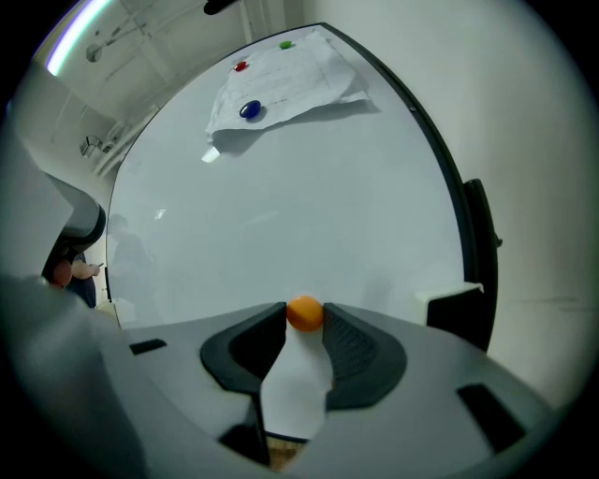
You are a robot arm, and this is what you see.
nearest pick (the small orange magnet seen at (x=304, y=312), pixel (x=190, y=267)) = The small orange magnet seen at (x=304, y=312)
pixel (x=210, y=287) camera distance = 0.13 m
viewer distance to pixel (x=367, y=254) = 0.10 m
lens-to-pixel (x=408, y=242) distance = 0.09 m
